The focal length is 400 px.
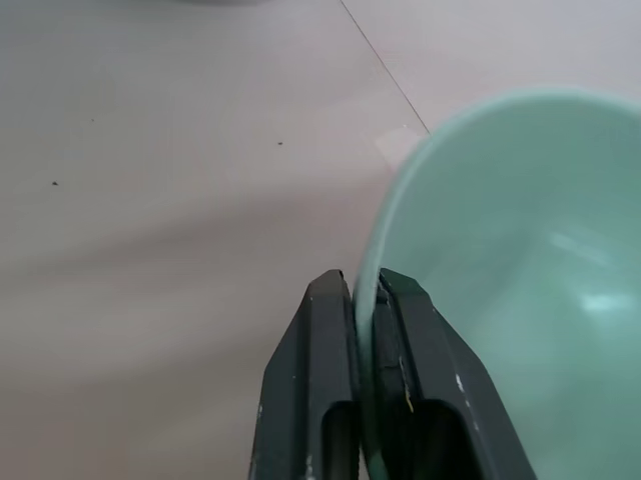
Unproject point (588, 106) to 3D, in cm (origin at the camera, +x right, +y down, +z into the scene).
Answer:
(6.9, -3.4, 9.8)

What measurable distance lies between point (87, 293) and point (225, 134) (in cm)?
7.6

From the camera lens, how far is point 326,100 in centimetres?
18.3

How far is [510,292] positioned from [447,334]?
0.077 metres

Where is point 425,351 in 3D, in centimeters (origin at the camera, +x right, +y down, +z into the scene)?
(1.8, 1.8, 6.4)

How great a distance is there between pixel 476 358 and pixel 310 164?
0.373 ft

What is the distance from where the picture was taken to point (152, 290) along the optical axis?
119 mm

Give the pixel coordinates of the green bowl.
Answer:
[501,280]

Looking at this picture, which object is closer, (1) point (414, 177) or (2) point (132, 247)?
(1) point (414, 177)

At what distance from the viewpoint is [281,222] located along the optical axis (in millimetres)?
145

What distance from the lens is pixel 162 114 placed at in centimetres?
14.8

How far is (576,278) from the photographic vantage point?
13.4cm

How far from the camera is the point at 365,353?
0.230 ft

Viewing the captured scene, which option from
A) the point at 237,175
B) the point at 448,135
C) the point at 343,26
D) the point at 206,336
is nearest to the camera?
the point at 448,135

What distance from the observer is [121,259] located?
4.77 inches

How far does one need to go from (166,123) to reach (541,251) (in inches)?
5.56

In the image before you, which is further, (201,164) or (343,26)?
(343,26)

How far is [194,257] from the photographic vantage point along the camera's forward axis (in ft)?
0.420
